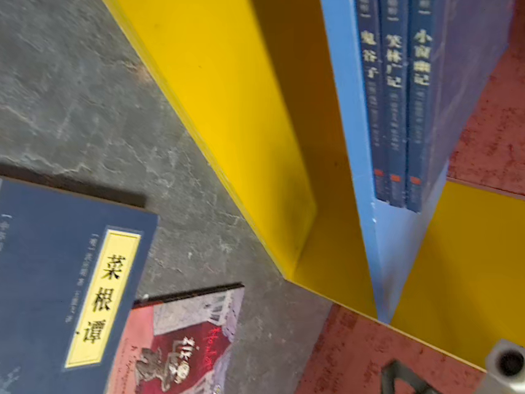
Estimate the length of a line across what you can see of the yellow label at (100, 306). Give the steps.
Real span ≈ 9.4 cm
Endpoints: (84, 365), (122, 231)
Span in the image = √((122 − 84)² + (365 − 231)²) = 139 px
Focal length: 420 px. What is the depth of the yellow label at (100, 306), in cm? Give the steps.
Depth = focal length × real span ÷ span in the image = 420 × 9.4 ÷ 139 = 28.4 cm
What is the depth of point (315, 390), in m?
0.882
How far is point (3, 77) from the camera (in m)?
0.203
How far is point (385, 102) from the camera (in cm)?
18.3
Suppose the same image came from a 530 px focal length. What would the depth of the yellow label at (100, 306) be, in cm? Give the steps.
Depth = focal length × real span ÷ span in the image = 530 × 9.4 ÷ 139 = 35.8 cm
